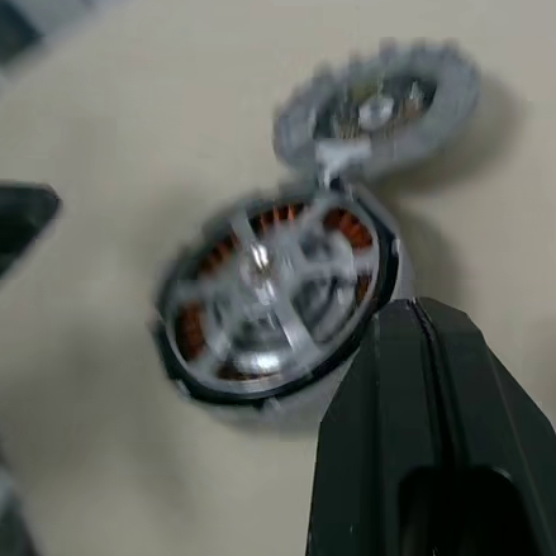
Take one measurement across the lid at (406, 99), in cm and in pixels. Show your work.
True size: about 9.2 cm
Endpoints: (277, 154), (476, 70)
Apparent size = sqrt((476 - 277)^2 + (154 - 70)^2) = 216 px
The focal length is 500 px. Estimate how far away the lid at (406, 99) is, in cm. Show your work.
Distance from the camera = focal length * true size / apparent size = 500 * 9.2 / 216 = 21.3 cm
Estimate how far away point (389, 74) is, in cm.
23.5
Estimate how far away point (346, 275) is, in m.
0.174
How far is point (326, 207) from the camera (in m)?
0.190
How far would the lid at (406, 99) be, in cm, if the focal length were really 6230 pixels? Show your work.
Distance from the camera = focal length * true size / apparent size = 6230 * 9.2 / 216 = 265.4 cm
